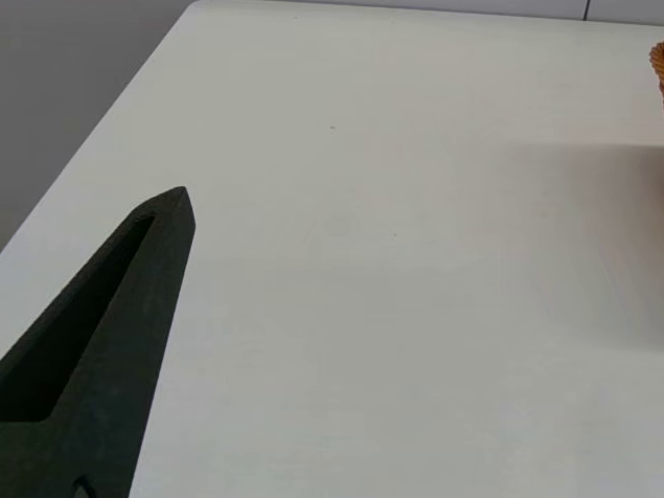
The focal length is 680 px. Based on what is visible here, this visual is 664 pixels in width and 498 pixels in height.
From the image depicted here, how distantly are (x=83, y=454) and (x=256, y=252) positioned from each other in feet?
1.099

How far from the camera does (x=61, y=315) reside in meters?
0.091

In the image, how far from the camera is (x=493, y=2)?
68.7 cm

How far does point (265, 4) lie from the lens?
0.699m

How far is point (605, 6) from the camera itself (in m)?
0.675

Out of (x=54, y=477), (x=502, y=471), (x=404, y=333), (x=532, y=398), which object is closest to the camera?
(x=54, y=477)

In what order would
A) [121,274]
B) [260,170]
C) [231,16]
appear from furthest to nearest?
[231,16]
[260,170]
[121,274]

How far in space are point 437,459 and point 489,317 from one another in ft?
0.319

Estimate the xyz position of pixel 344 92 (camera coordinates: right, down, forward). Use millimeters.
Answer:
(12, -131, 563)

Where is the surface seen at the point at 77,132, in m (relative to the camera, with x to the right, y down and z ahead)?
(-0.309, -0.144, 0.865)

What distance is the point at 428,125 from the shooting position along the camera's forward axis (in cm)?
52.8

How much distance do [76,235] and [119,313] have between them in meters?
0.354

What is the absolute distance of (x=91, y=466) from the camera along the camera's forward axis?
81mm

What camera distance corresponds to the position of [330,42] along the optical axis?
637mm

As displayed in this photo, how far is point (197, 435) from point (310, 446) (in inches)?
2.05

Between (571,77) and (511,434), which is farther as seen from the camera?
(571,77)

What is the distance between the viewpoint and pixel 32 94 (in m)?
0.836

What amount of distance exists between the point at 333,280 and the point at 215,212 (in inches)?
3.83

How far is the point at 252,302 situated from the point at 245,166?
0.431 feet

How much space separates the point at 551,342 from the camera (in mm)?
359

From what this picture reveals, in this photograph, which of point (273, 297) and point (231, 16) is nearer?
point (273, 297)

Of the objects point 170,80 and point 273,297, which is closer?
point 273,297

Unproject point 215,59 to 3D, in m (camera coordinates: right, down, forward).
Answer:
(-0.100, -0.167, 0.605)
